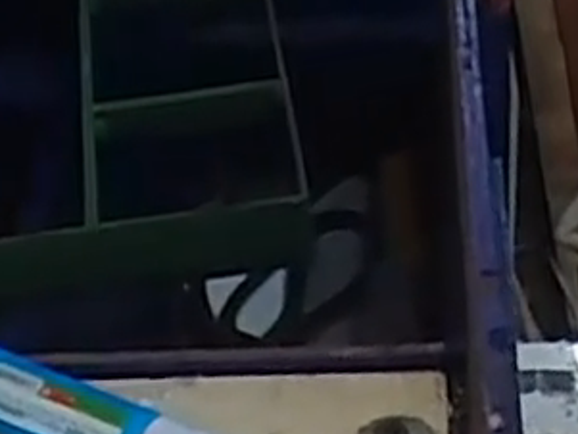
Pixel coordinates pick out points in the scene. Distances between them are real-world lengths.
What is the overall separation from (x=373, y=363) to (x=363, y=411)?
0.015 m

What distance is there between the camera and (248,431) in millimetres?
361

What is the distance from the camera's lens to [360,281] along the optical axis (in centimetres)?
64.2

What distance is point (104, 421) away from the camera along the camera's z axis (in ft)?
1.135

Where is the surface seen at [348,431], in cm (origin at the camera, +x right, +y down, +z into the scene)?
(1.7, 6.1, 35.8)

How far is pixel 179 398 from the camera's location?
0.375 meters

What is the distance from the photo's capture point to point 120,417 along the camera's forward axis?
347 mm

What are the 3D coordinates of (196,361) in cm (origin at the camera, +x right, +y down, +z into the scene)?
(-2.8, 4.3, 37.5)

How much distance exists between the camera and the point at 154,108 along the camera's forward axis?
0.450 meters

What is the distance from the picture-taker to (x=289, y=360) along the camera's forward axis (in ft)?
1.219

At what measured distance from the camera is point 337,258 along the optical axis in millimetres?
677

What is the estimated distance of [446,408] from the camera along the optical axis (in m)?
0.360

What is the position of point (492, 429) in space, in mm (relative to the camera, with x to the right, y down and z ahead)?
(56, 58, 342)

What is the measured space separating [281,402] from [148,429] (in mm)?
45
